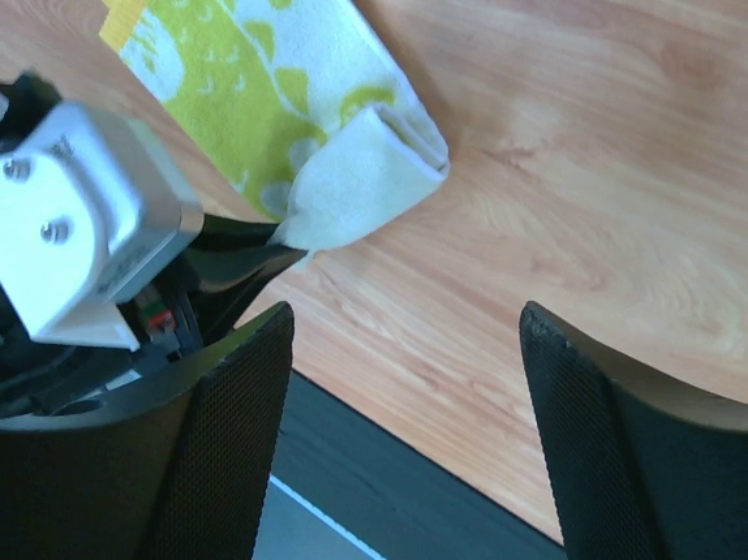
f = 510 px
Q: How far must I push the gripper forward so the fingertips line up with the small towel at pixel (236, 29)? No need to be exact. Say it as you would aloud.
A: seventeen centimetres
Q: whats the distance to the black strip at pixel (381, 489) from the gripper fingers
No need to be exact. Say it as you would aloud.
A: twenty-five centimetres
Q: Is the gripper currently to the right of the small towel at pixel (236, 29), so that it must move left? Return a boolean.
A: true
